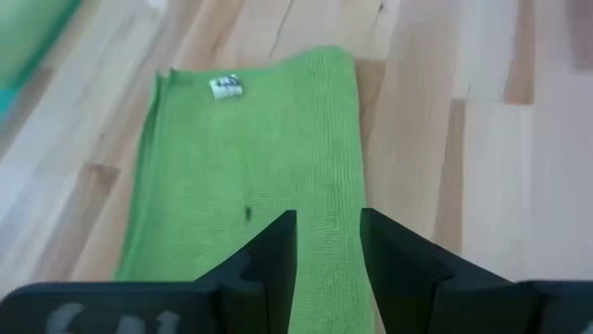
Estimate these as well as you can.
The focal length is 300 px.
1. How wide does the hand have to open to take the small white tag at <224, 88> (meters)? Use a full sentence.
To fit around the small white tag at <224, 88>, the fingers should spread 0.022 m.
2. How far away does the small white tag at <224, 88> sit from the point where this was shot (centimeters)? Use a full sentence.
From the lens, the small white tag at <224, 88> is about 21.4 cm away.
